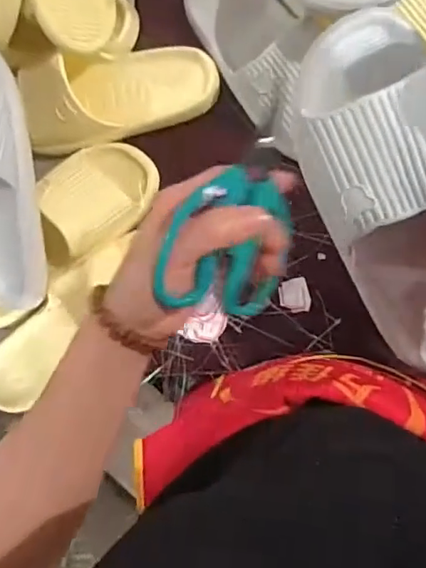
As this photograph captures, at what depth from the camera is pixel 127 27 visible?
0.574 metres

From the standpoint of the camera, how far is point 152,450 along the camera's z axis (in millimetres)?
437

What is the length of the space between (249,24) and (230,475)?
0.445m

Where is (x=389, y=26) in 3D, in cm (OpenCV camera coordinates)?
(12.6, -18.3, 35.8)

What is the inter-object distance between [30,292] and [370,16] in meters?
0.402

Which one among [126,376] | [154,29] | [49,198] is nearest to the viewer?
[126,376]

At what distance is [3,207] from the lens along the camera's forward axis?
521 millimetres

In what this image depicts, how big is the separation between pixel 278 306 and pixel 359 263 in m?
0.142

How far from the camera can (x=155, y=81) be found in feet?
1.874

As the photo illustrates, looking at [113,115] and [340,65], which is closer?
[340,65]

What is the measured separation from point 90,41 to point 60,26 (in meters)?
0.035

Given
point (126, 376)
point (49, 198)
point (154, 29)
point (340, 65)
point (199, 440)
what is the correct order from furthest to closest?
point (154, 29) → point (49, 198) → point (199, 440) → point (340, 65) → point (126, 376)

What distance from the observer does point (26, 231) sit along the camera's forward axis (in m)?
0.520

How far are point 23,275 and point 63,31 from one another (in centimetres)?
24.4

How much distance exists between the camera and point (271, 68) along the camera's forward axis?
498 millimetres

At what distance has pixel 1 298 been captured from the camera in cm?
56.7

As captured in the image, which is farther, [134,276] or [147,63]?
[147,63]

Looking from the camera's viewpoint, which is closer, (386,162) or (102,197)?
(386,162)

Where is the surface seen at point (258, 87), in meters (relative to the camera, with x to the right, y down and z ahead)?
(0.045, -0.196, 0.512)

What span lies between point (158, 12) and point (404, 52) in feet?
1.175

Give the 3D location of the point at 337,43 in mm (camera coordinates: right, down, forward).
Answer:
(90, -175, 368)

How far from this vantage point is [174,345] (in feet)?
1.828

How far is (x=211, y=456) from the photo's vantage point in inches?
14.92
